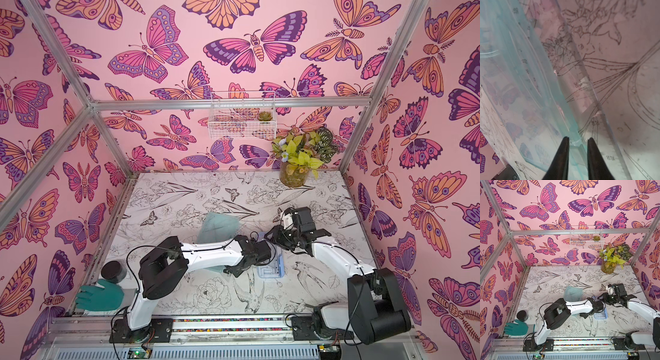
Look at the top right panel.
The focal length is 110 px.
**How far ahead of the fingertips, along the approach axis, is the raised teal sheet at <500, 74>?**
3.6 in.

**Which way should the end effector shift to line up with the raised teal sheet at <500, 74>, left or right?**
Left.

